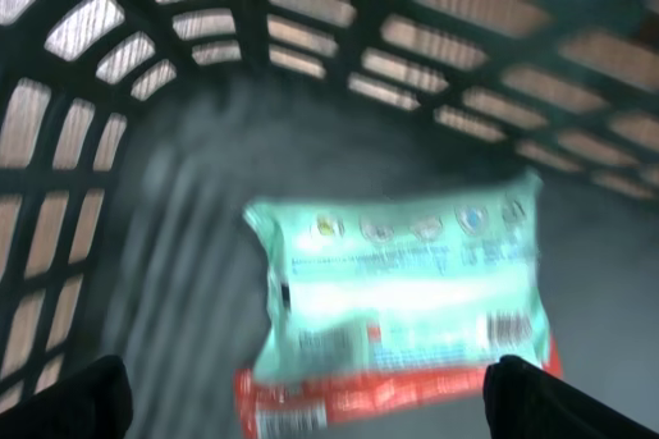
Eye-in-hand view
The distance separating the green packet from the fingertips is 0.08 metres.
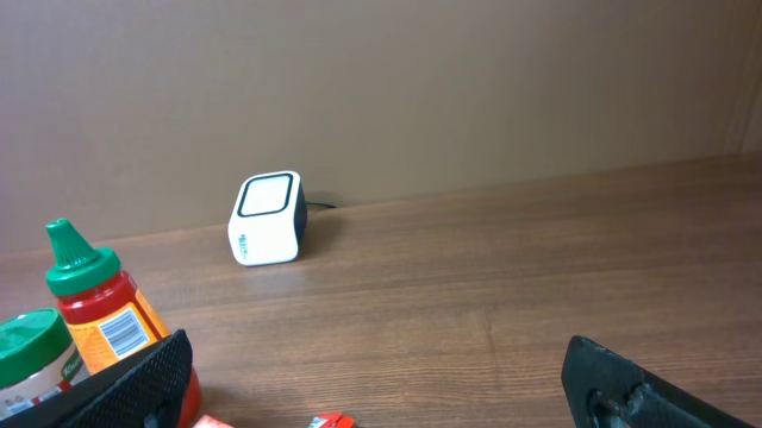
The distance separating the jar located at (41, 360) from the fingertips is 0.33 metres.
